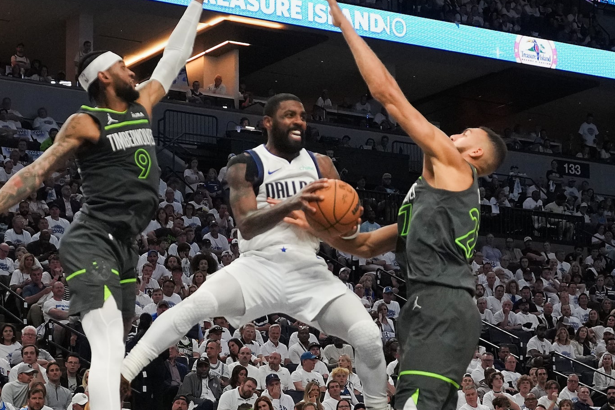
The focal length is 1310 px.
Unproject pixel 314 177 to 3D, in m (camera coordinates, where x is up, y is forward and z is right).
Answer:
(0.17, 8.02, 0.04)

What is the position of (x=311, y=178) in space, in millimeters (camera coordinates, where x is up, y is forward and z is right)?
(160, 7988, 22)

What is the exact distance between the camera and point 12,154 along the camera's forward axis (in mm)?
23212

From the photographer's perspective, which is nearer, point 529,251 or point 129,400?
point 129,400

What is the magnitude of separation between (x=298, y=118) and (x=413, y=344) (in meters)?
1.57

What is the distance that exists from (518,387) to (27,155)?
9821 mm

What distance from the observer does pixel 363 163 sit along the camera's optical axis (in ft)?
99.0

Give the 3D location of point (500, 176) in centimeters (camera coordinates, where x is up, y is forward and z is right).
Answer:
(68, 3152, 462)

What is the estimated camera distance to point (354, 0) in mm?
30827

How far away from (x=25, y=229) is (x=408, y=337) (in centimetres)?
1414

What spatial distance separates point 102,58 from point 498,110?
102ft

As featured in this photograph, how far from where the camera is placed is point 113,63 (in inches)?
298

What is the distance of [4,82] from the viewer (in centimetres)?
2790

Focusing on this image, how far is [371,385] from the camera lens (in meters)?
7.86

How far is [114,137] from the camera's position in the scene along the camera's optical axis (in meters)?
7.42

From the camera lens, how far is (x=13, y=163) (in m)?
22.9

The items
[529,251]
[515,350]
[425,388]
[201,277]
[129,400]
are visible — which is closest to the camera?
[425,388]

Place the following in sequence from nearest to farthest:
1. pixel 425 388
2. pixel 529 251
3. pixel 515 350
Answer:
pixel 425 388 → pixel 515 350 → pixel 529 251

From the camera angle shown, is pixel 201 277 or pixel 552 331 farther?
pixel 552 331

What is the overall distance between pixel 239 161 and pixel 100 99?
0.92 meters

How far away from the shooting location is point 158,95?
781cm

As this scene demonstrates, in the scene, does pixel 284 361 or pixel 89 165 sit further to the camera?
pixel 284 361

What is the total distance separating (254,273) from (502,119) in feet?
102
